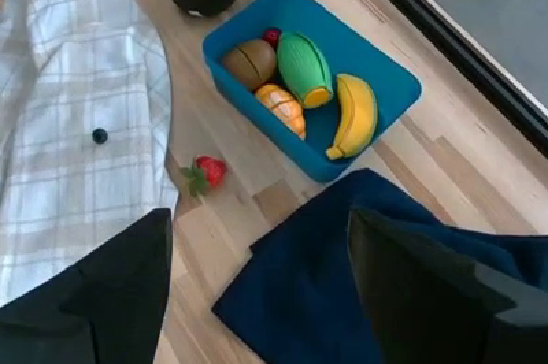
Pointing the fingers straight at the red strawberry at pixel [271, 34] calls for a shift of 4.1 centimeters right and 0.2 centimeters up.
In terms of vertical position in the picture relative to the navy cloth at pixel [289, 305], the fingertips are further up.
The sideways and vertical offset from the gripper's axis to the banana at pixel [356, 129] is 11.7 centimeters right and 7.7 centimeters down.
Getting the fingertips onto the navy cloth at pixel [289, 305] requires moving 4.7 centimeters right, 21.0 centimeters down and 22.2 centimeters forward.
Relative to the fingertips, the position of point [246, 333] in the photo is lower.
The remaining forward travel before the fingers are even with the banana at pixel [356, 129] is 31.6 centimeters.
